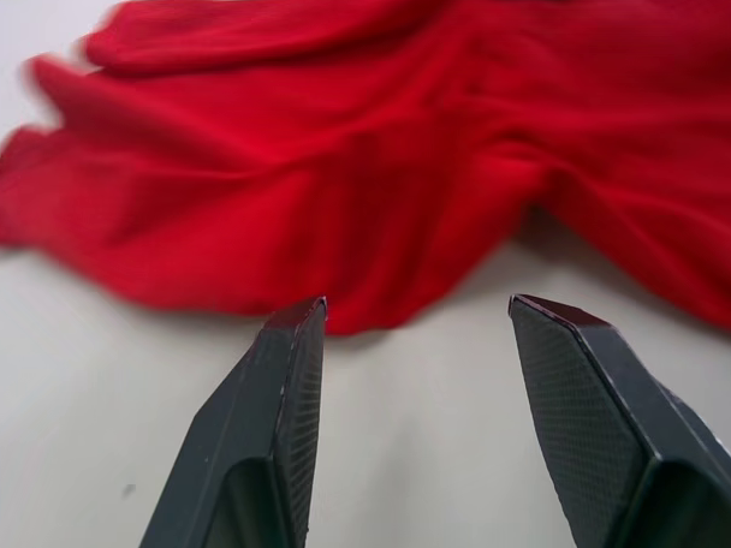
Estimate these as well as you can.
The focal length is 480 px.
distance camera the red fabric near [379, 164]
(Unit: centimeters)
Roughly 16.3 centimeters.

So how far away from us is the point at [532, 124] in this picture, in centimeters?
Roughly 16.3 centimeters.

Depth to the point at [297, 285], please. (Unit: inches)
Roughly 5.9 inches.

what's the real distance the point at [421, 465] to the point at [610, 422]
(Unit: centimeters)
Roughly 6.5 centimeters.

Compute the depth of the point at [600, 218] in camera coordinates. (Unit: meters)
Roughly 0.139 meters.

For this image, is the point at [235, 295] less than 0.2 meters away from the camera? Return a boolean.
True

